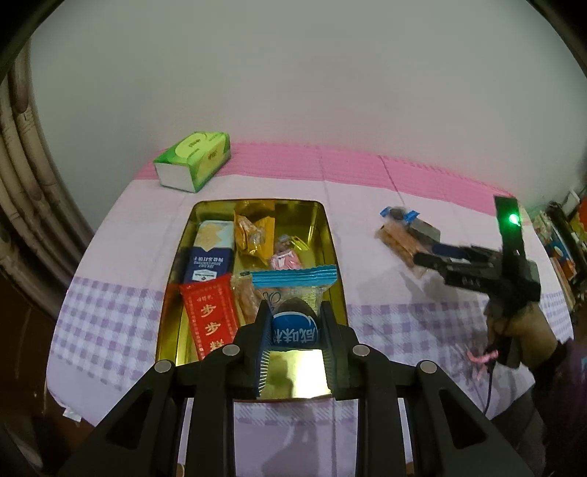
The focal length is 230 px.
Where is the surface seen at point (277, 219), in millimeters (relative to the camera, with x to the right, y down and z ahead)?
(-23, -41, 317)

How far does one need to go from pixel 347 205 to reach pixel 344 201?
0.011 metres

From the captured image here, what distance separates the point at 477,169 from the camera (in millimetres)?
494

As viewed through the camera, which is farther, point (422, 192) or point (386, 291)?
point (422, 192)

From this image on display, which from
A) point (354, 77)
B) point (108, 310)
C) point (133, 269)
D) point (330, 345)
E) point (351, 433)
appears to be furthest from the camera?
point (354, 77)

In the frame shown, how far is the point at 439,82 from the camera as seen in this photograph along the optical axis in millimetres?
330

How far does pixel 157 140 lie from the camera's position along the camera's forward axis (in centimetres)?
45.8

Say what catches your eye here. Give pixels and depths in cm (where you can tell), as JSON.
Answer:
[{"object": "snack tin", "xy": [331, 259]}, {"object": "green tissue pack", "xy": [194, 161], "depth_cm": 33.1}]

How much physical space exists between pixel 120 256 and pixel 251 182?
259mm

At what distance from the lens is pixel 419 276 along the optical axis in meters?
0.291

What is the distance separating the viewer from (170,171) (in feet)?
1.119

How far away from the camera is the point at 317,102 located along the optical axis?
1.357ft

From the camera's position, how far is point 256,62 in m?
0.338

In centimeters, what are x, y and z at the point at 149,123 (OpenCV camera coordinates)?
(-36.2, -31.4, 41.6)

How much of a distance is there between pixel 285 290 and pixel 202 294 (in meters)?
0.150

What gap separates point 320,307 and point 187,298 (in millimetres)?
171

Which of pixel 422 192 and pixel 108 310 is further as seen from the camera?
pixel 422 192

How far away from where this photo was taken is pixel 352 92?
38.9cm
